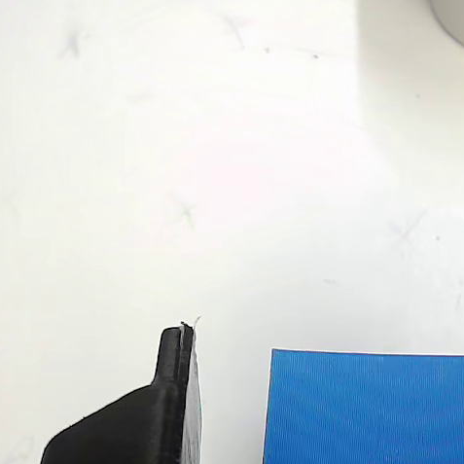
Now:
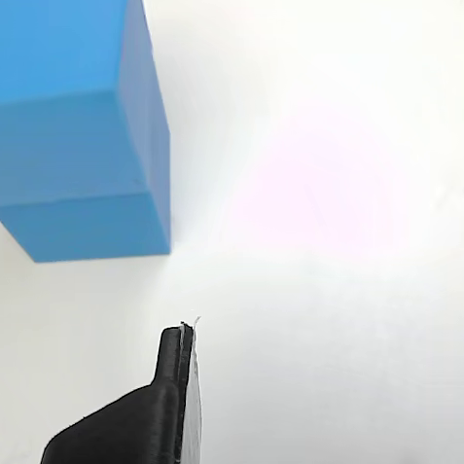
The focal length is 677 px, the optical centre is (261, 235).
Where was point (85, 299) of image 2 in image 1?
out of view
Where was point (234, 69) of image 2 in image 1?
[451, 345]
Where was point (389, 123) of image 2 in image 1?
out of view
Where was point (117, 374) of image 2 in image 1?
out of view
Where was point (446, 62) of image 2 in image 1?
out of view
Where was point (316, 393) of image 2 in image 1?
out of view
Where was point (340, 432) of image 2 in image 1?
out of view
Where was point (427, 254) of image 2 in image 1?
out of view
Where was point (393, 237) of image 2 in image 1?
out of view
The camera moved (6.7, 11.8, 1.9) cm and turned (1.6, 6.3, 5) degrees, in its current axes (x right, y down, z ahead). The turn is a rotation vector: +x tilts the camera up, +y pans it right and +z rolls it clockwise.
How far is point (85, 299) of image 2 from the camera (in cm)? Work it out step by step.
Same point in image 1: out of view, so can't triangulate
Depth by eye ≈ 22.9 cm
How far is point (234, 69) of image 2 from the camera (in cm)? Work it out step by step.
Same point in image 1: (451, 345)
Lens distortion: too large to triangulate
Depth by eye ≈ 26.8 cm
